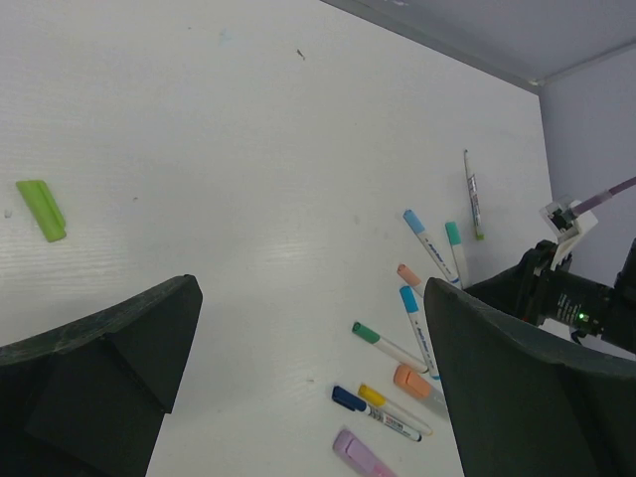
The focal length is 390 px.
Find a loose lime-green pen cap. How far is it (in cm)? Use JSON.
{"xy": [40, 209], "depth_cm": 24.4}
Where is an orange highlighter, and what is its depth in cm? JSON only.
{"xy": [409, 380], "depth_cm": 42.3}
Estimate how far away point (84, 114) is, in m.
0.271
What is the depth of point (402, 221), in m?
0.464
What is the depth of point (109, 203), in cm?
27.5
